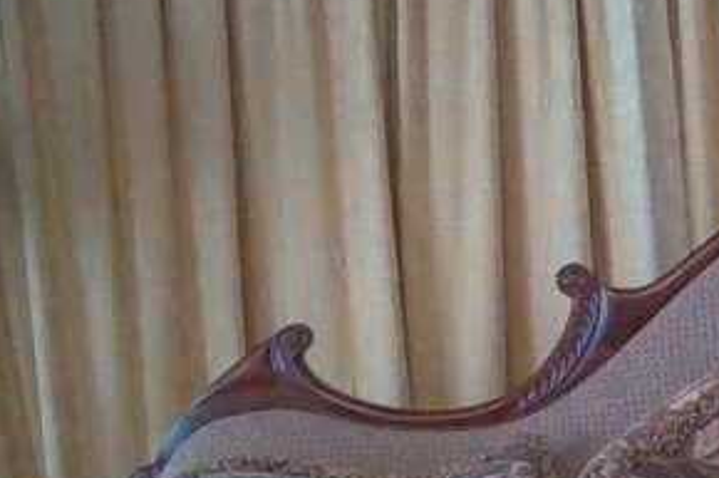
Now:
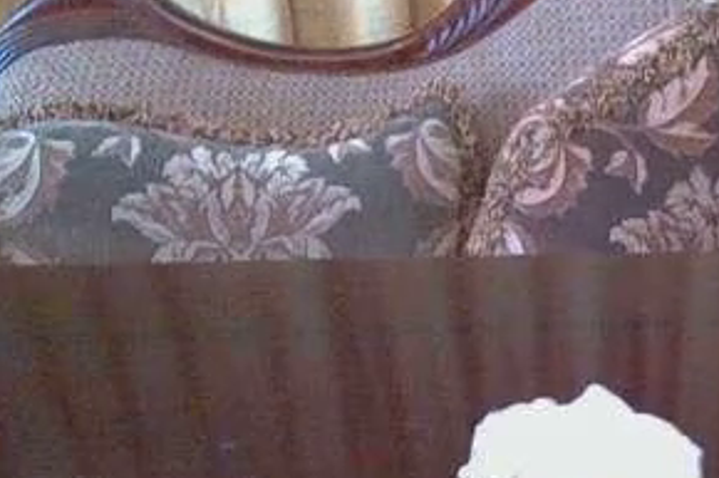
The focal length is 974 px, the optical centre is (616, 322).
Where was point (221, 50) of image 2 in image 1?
[355, 415]
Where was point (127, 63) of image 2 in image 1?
[283, 427]
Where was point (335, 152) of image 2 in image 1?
out of view
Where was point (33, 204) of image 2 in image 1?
out of view
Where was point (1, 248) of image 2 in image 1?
out of view
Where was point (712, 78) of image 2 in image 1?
out of view
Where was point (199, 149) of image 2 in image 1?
out of view
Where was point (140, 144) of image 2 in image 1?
out of view
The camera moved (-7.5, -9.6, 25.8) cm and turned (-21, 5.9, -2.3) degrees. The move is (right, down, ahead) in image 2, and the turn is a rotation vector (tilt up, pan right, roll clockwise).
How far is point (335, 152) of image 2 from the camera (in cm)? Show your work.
In image 1: out of view, so can't triangulate
Estimated depth: about 134.5 cm
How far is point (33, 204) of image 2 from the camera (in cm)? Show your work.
In image 1: out of view, so can't triangulate
Estimated depth: about 125.7 cm
